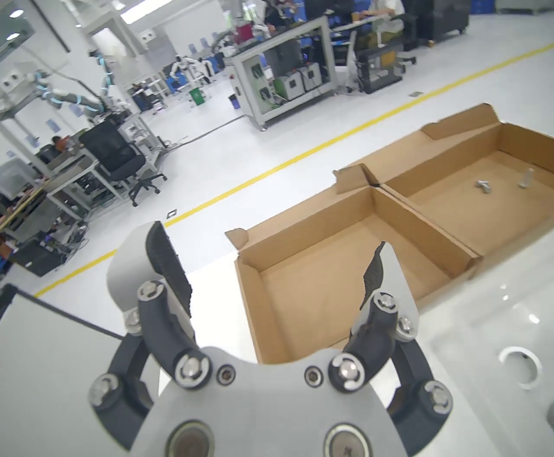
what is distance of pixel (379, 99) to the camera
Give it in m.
2.34
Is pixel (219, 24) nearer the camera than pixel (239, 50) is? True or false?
false
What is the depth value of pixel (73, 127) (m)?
3.65
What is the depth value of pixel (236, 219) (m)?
1.82
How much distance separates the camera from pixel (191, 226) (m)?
2.00
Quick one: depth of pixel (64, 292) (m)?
2.09
